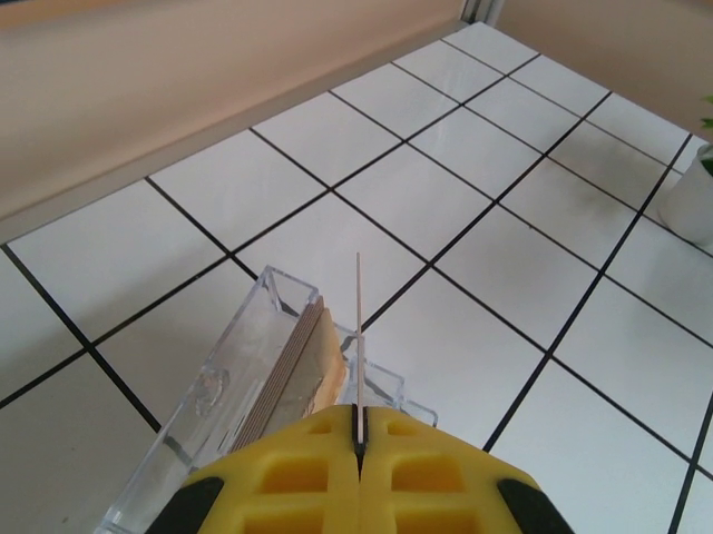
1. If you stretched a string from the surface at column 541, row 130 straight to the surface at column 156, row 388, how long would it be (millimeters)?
424 mm
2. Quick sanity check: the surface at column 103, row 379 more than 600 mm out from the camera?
No
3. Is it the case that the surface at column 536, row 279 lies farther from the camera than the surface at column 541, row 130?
No
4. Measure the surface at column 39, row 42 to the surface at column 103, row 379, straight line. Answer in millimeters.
202 mm
